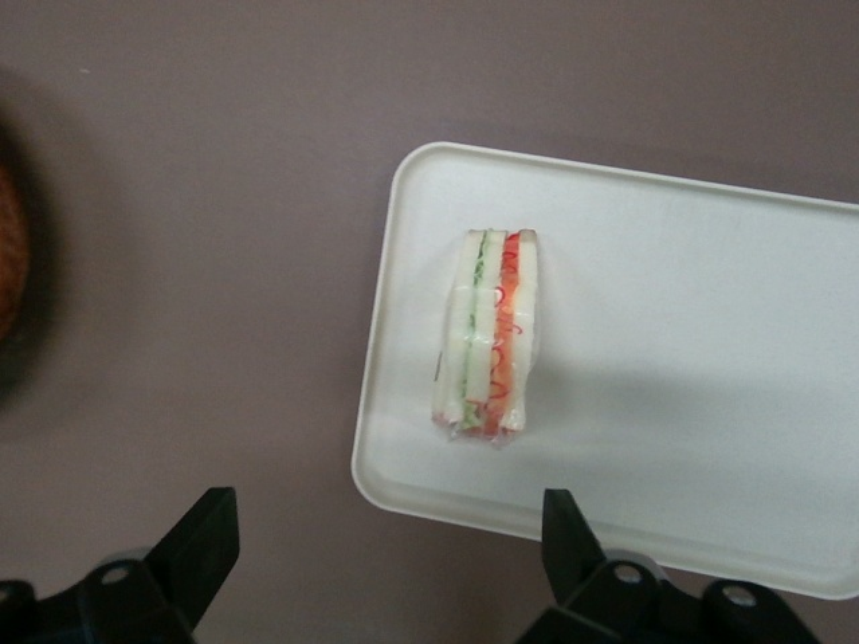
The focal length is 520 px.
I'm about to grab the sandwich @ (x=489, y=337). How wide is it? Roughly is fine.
5 centimetres
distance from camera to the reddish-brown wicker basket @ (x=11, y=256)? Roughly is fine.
36 centimetres
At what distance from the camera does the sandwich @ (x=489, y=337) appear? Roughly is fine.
30 centimetres
